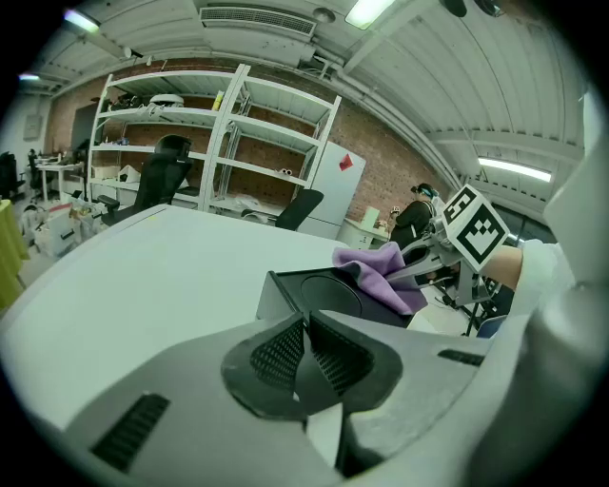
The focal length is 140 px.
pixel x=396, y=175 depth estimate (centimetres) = 229
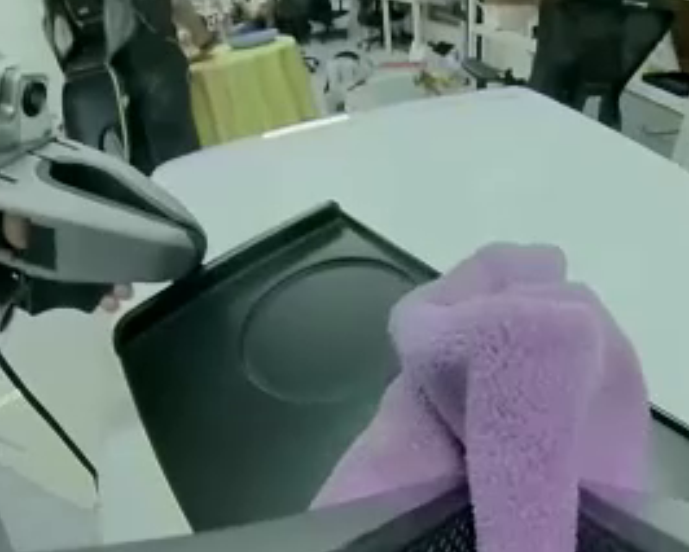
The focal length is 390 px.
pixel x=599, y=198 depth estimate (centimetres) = 33
